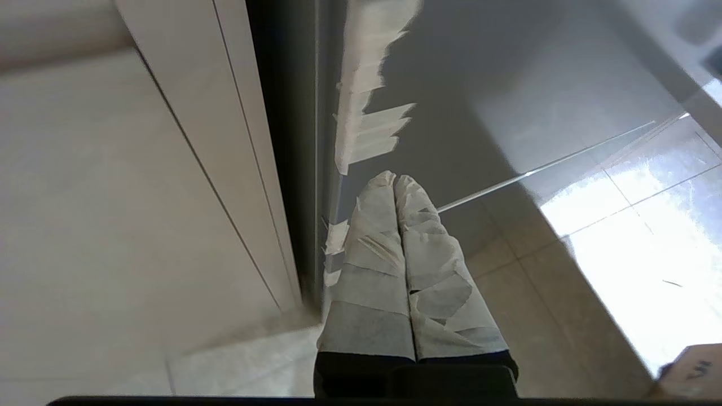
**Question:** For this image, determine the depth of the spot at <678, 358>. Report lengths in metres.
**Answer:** Approx. 1.190 metres.

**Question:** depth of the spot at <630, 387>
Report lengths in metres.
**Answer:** Approx. 1.160 metres.

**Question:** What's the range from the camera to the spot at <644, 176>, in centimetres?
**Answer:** Approx. 141.2 centimetres.

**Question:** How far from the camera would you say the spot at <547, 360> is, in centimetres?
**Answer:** Approx. 117.9 centimetres.

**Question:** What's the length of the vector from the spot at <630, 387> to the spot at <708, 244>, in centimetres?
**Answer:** Approx. 65.8 centimetres.

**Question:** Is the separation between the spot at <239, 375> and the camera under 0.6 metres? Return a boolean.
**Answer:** False

